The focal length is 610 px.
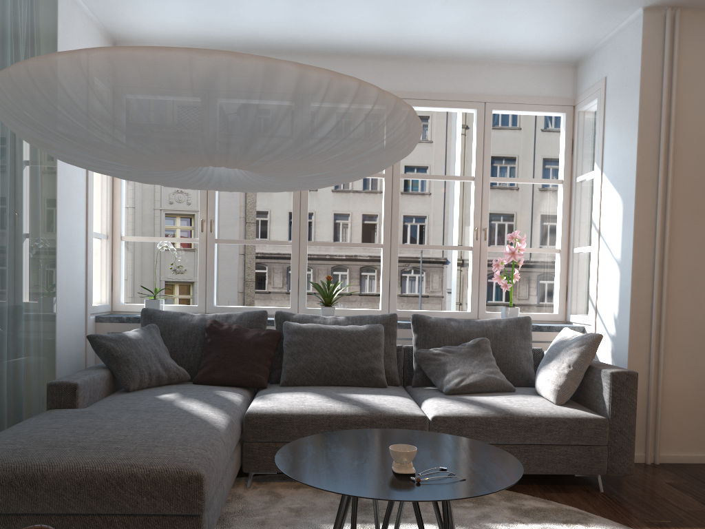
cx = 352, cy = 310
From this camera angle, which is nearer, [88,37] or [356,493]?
[356,493]

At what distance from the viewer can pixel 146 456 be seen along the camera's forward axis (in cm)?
222

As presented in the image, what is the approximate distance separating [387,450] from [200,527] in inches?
28.0

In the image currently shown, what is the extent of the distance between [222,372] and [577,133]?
3156 mm

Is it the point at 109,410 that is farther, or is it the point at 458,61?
the point at 458,61

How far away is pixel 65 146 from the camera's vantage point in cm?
194

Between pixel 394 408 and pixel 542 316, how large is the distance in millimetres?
1989

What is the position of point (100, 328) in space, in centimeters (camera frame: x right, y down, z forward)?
(-174, 13, 421)

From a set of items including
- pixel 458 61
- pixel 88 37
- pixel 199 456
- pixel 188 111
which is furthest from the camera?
pixel 458 61

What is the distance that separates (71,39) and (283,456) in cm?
306

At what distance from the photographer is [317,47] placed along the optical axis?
444cm

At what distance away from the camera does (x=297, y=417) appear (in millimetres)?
3108

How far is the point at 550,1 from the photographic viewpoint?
3641 mm

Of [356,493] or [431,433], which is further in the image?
[431,433]

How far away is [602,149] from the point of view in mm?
4177

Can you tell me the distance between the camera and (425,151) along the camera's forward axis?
57.2 meters

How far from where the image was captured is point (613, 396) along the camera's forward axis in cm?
320

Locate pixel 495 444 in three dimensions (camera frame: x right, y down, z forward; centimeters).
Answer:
(75, 70, 319)

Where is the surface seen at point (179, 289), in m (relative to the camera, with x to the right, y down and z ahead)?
(-17.24, -2.06, 60.62)

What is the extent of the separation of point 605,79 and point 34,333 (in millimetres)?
3941

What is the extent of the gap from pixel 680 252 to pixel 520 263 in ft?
3.47

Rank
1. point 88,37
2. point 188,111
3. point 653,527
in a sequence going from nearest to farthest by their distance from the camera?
point 188,111
point 653,527
point 88,37

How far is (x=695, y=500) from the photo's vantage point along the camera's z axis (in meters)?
3.15
